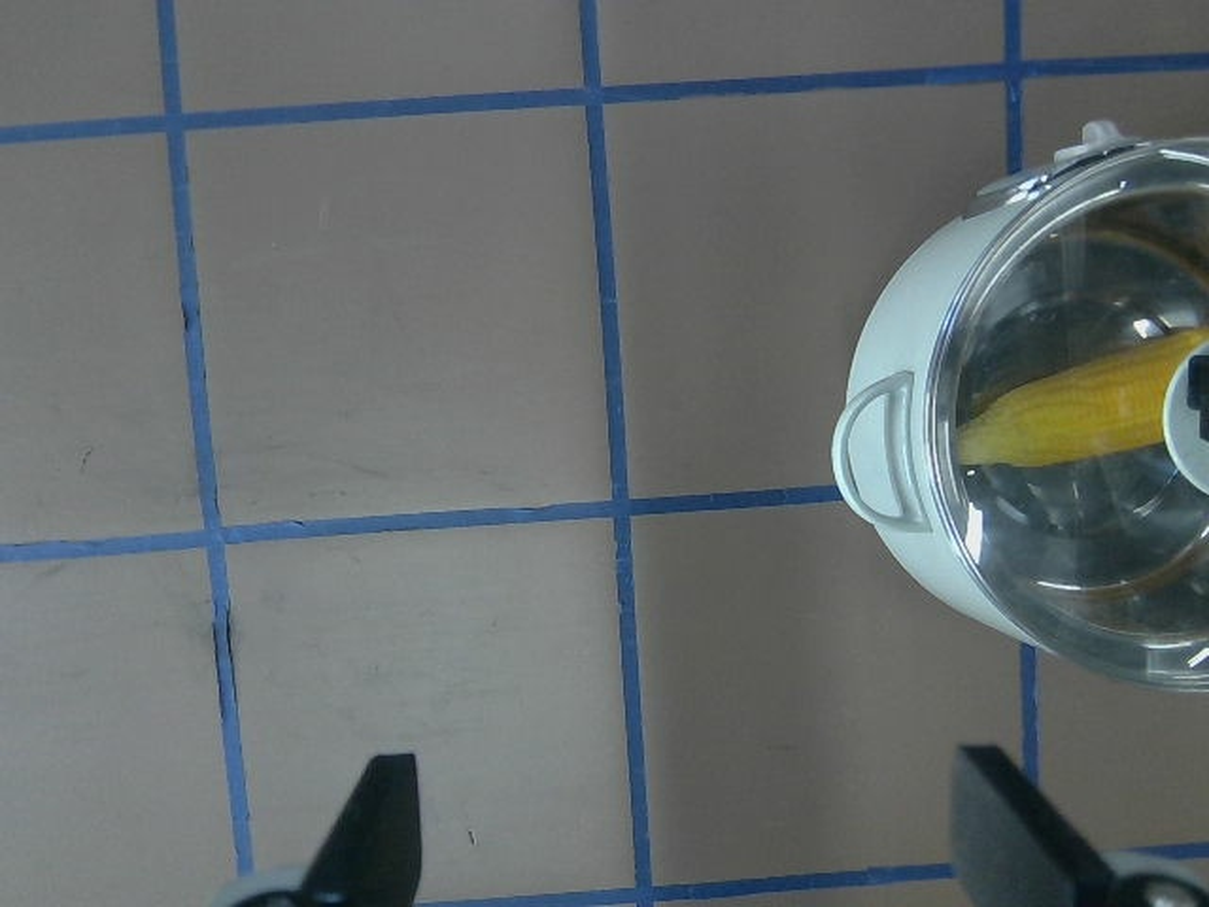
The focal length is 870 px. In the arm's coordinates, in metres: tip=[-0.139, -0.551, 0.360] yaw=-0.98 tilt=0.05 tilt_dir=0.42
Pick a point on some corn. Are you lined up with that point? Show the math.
Corn: pixel (1098, 407)
Where the gripper would land: (626, 521)
Error right in the picture ≈ 0.226 m
Error up in the picture ≈ 0.065 m
Picture right, in the arm's axes = (cos(yaw), sin(yaw)) = (cos(-0.98), sin(-0.98)) = (0.557, -0.830)
Picture up, in the arm's axes = (-sin(yaw), cos(yaw)) = (0.830, 0.557)
Move = error right × picture right + error up × picture up = 0.226 × (0.557, -0.830) + 0.065 × (0.830, 0.557) = (0.180, -0.151) m
New position = tip + move = (-0.139, -0.551) + (0.180, -0.151) = (0.041, -0.702) m
Length of the move = √(0.180² + (-0.151)²) = 0.235 m
Lined up (within 0.02 m)? 0.235 ≥ 0.02, so no
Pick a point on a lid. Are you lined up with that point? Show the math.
Lid: pixel (1077, 325)
Where the gripper would land: (626, 521)
Error right in the picture ≈ 0.241 m
Error up in the picture ≈ 0.108 m
Picture right, in the arm's axes = (cos(yaw), sin(yaw)) = (cos(-0.98), sin(-0.98)) = (0.557, -0.830)
Picture up, in the arm's axes = (-sin(yaw), cos(yaw)) = (0.830, 0.557)
Move = error right × picture right + error up × picture up = 0.241 × (0.557, -0.830) + 0.108 × (0.830, 0.557) = (0.224, -0.140) m
New position = tip + move = (-0.139, -0.551) + (0.224, -0.140) = (0.085, -0.691) m
Length of the move = √(0.224² + (-0.140)²) = 0.264 m
Lined up (within 0.02 m)? 0.264 ≥ 0.02, so no
